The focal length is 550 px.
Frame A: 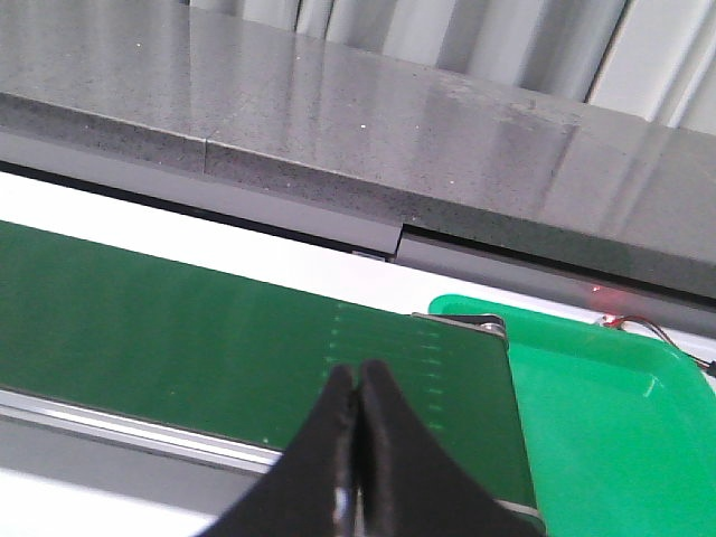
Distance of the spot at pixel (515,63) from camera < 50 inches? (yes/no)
yes
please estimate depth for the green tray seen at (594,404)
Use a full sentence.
The camera depth at the green tray seen at (594,404) is 19.6 inches.
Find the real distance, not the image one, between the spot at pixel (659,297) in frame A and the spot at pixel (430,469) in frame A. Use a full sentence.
The direct distance between the spot at pixel (659,297) in frame A and the spot at pixel (430,469) in frame A works out to 24.8 inches.
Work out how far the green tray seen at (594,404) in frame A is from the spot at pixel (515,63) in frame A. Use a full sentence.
The spot at pixel (515,63) in frame A lies at a distance from the green tray seen at (594,404) in frame A of about 30.4 inches.
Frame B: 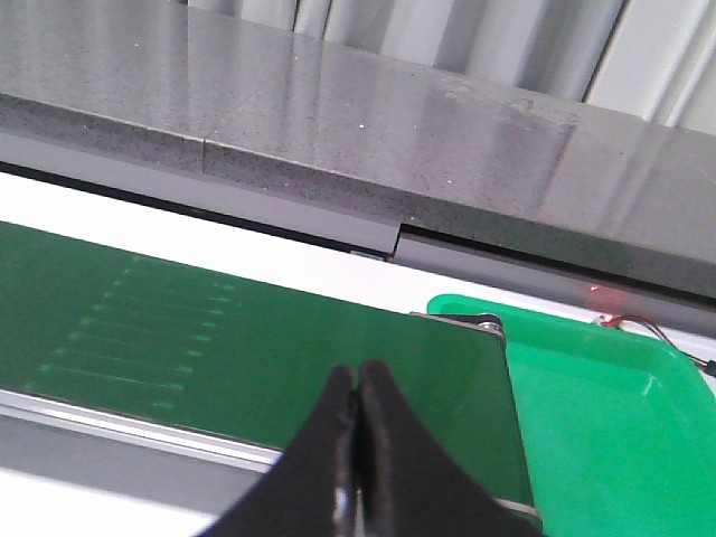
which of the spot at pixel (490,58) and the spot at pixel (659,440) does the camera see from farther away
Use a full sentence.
Of the pair the spot at pixel (490,58) and the spot at pixel (659,440), the one farther out is the spot at pixel (490,58).
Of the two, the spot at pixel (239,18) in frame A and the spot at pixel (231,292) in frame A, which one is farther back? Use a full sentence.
Of the spot at pixel (239,18) in frame A and the spot at pixel (231,292) in frame A, the one sitting further away is the spot at pixel (239,18) in frame A.
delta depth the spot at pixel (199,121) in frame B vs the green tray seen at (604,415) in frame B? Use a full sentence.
From the camera, the spot at pixel (199,121) in frame B is more distant than the green tray seen at (604,415) in frame B by 4.9 inches.
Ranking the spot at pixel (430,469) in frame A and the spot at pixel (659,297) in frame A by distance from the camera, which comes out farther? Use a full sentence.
Comparing the spot at pixel (430,469) in frame A with the spot at pixel (659,297) in frame A, the object at greater depth is the spot at pixel (659,297) in frame A.
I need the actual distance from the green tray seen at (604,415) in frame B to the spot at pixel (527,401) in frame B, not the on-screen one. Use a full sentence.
The distance of the green tray seen at (604,415) in frame B from the spot at pixel (527,401) in frame B is about 2.8 inches.
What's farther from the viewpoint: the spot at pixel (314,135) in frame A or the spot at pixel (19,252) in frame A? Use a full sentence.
From the camera's viewpoint, the farther of the spot at pixel (314,135) in frame A and the spot at pixel (19,252) in frame A is the spot at pixel (314,135) in frame A.
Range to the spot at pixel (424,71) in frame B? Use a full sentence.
From where the picture was taken, the spot at pixel (424,71) in frame B is about 41.3 inches away.
